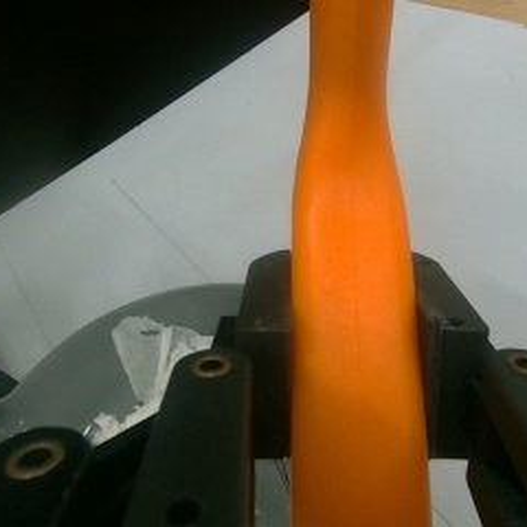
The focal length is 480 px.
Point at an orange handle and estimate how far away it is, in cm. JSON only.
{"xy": [359, 402], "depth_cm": 7.8}
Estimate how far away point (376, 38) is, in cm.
9.4
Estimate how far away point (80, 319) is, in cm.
28.3
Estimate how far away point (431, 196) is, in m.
0.270
